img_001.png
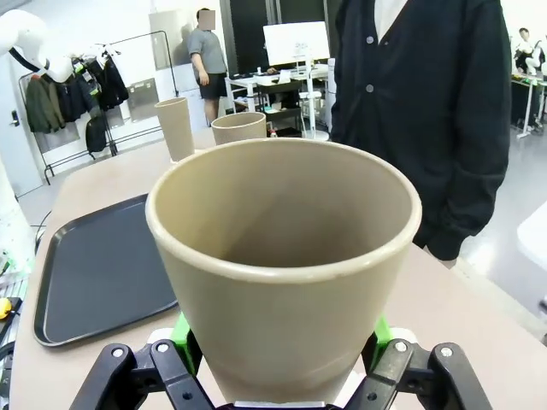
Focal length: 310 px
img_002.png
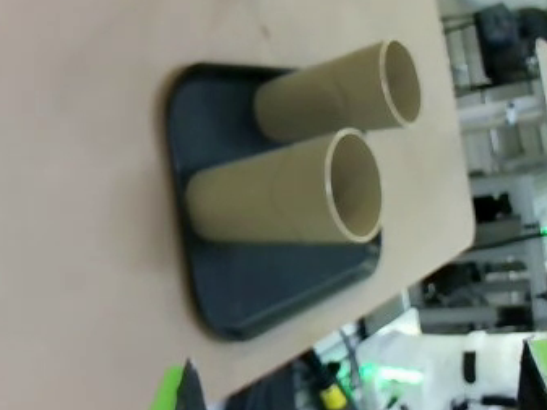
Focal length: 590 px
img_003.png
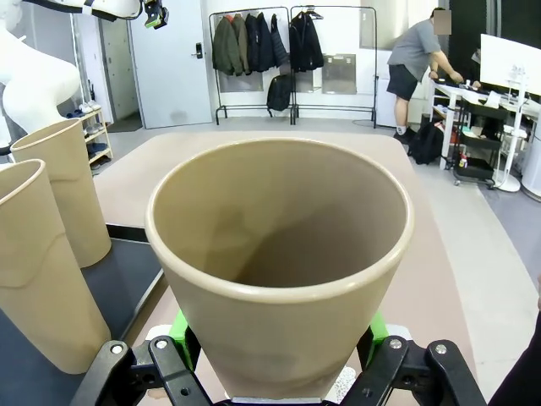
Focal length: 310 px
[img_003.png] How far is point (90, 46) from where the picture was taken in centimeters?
352.4 centimeters
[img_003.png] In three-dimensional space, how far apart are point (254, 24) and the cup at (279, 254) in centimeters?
366.6 centimeters
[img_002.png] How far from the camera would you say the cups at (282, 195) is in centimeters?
43.8 centimeters
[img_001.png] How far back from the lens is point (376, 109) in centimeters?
56.6 centimeters
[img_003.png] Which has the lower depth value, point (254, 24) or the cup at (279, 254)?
The cup at (279, 254)
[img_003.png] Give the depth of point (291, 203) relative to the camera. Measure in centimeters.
12.8 centimeters
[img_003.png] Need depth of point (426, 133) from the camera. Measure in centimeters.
252.2 centimeters
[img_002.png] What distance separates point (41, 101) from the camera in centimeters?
41.3 centimeters
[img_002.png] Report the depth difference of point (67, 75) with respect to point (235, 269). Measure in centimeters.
-12.8 centimeters
